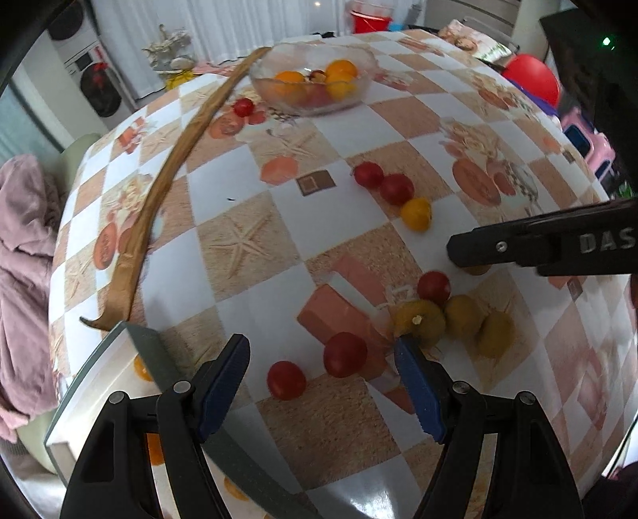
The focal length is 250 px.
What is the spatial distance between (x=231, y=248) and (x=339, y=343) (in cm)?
9.6

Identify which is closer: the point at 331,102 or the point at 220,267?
the point at 220,267

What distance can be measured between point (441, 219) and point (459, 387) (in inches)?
4.82

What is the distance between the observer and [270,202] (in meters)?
0.17

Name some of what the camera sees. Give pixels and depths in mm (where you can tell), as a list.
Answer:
- white box [96, 399]
- long curved wooden strip [172, 172]: 187 mm
- checkered tablecloth [247, 240]: 161 mm
- glass bowl [313, 82]

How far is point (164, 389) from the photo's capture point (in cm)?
10.2

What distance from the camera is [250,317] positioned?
0.469ft

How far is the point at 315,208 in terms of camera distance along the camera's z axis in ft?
0.54

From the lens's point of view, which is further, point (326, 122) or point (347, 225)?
point (326, 122)

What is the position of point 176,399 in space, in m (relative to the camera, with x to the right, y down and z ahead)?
(-0.048, 0.042, 0.063)

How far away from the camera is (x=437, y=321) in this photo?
0.11 metres

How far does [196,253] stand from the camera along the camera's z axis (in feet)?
0.53

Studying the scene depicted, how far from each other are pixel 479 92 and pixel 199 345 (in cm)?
42.9

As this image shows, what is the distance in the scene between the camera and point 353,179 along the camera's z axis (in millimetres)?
172

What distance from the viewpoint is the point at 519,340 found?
0.12 metres

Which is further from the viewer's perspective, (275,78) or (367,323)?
(275,78)

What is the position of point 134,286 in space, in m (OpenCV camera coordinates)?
(-0.147, 0.011, 0.153)

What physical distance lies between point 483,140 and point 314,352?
0.25m
